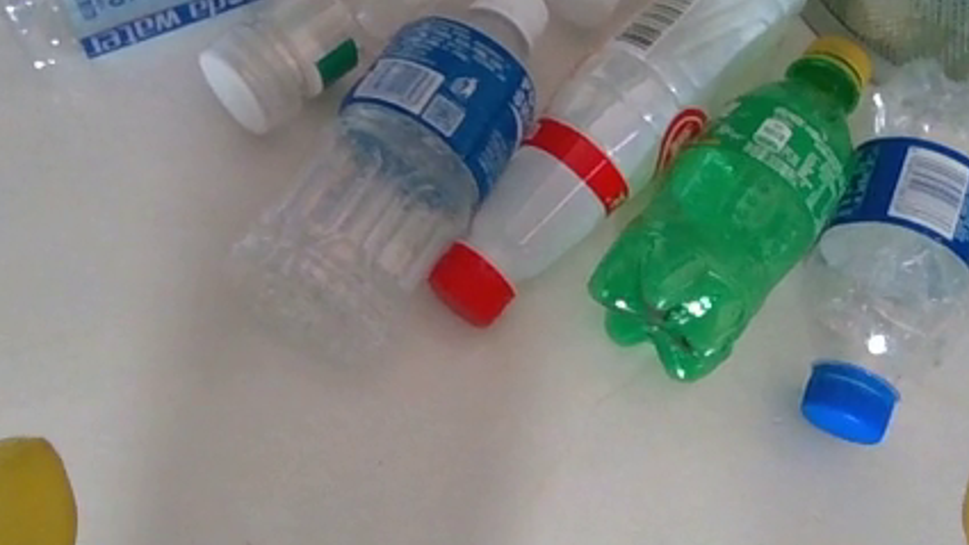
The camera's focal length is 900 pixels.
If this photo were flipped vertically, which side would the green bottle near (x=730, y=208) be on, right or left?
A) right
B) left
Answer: A
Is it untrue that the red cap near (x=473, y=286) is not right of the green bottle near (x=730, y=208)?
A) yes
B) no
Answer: B
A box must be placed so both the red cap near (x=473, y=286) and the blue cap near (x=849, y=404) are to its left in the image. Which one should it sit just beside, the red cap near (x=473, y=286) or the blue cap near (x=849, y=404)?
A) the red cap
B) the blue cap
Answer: B
